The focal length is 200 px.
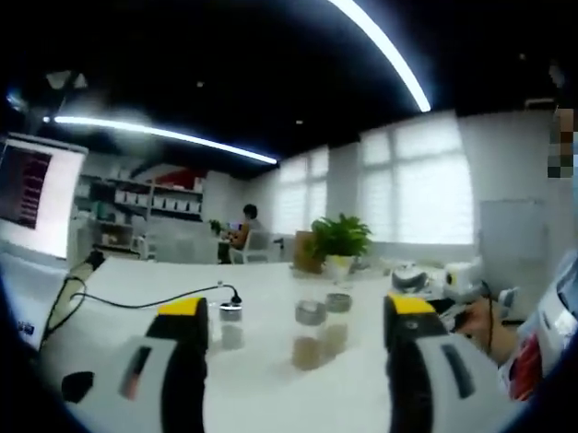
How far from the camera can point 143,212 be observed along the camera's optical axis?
3797mm

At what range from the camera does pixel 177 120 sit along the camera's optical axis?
9.351ft

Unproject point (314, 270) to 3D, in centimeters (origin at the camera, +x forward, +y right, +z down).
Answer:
(114.6, 15.7, 33.2)

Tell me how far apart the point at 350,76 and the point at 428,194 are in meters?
1.781

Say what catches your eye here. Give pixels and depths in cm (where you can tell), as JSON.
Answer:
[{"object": "black cable", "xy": [135, 306]}, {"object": "bottles", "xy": [310, 334], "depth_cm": 26.5}, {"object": "potted plant", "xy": [340, 240], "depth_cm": 100.9}]

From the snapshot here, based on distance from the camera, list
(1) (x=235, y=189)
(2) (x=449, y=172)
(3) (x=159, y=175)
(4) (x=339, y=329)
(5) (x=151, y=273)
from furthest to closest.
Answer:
(1) (x=235, y=189)
(3) (x=159, y=175)
(2) (x=449, y=172)
(5) (x=151, y=273)
(4) (x=339, y=329)

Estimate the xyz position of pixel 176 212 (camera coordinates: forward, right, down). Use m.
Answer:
(4.292, -2.856, -0.096)

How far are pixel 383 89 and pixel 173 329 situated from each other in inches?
113.42

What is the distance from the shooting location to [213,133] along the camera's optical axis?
3.465 metres

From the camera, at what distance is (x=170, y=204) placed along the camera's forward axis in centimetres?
419.5

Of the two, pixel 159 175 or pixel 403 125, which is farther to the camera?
pixel 159 175

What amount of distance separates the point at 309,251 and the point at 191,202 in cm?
444.9

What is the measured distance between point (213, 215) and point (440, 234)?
498.0cm

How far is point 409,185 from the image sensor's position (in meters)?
2.170

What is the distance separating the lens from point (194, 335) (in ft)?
0.218

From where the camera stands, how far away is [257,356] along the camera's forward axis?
0.289 metres

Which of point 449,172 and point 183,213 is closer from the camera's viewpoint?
point 449,172

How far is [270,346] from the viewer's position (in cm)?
33.2
